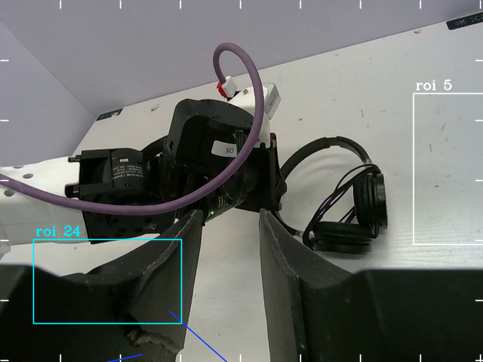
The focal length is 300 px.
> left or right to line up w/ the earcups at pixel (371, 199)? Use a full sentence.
With respect to the fingers, the earcups at pixel (371, 199) are located on the right.
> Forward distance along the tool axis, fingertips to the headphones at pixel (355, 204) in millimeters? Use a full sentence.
Measured along the approach axis, the fingertips are short of the headphones at pixel (355, 204) by 128 mm.
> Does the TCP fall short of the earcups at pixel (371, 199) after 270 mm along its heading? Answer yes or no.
No.
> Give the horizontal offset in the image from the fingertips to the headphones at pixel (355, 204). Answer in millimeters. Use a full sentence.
For the fingers to line up with the headphones at pixel (355, 204), the hand should shift 143 mm to the right.
